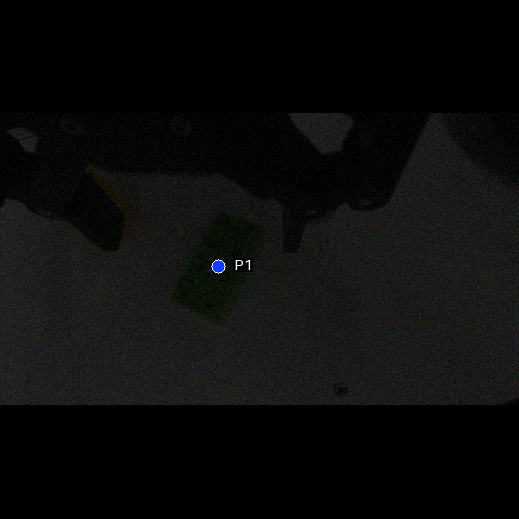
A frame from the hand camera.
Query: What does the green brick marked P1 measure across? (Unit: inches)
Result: 1.4
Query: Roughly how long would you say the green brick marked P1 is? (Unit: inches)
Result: 2.6
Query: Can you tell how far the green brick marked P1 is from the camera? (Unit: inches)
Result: 7.1
